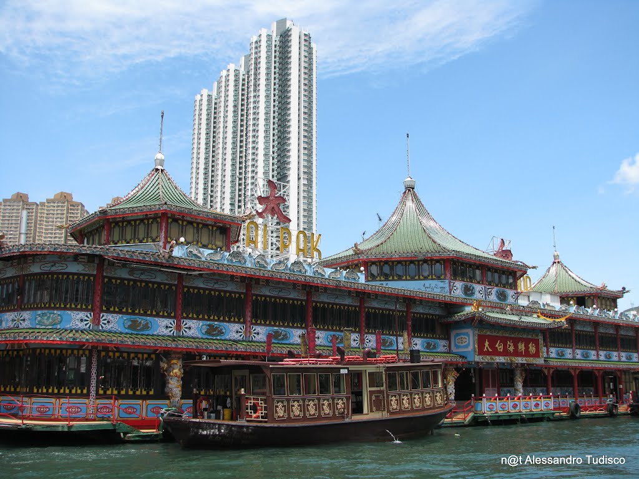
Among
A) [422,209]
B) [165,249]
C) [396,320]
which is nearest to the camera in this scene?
[165,249]

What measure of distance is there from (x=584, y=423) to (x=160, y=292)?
2576cm

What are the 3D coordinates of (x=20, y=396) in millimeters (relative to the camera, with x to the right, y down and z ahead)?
(-11168, 5881, 26438)

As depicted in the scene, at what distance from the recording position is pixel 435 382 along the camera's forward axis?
31609mm

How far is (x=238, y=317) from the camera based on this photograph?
3144cm

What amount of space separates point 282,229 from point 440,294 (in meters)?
9.76

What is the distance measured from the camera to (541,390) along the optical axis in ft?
156

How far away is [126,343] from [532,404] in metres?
24.3

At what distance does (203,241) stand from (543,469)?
1867 centimetres

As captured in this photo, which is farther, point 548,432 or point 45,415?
point 548,432

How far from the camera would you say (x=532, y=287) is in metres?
62.0

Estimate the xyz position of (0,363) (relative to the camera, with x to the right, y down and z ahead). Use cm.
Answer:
(-1301, 505, 2886)

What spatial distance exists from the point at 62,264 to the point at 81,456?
8.21 meters

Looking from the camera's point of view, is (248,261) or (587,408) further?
(587,408)

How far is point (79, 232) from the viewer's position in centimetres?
3656

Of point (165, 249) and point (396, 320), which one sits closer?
point (165, 249)

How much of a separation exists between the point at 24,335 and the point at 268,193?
16.7 metres

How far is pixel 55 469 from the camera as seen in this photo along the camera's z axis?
1967cm

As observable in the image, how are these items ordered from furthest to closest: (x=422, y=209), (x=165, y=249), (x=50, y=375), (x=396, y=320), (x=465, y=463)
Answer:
(x=422, y=209), (x=396, y=320), (x=165, y=249), (x=50, y=375), (x=465, y=463)

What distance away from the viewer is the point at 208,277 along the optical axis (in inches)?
1204

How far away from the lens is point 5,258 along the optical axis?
2834cm

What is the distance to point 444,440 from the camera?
29.3m

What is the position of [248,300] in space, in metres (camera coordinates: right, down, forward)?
(-3.20, 2.75, 31.73)
